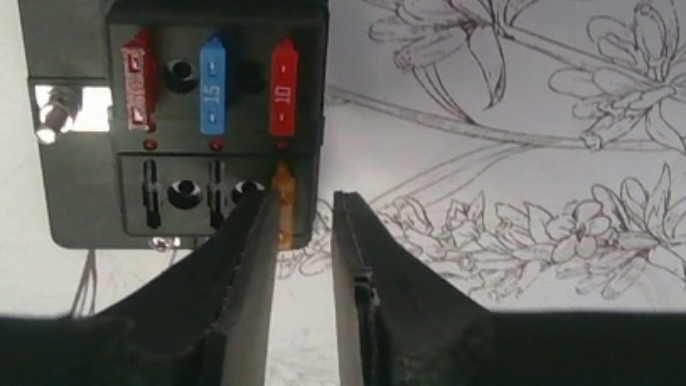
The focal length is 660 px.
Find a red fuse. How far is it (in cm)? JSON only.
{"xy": [284, 59], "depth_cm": 14.5}
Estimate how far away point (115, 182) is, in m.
0.170
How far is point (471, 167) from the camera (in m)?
0.183
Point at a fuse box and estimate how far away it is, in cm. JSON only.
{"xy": [176, 42], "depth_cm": 14.6}
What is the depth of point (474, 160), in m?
0.183
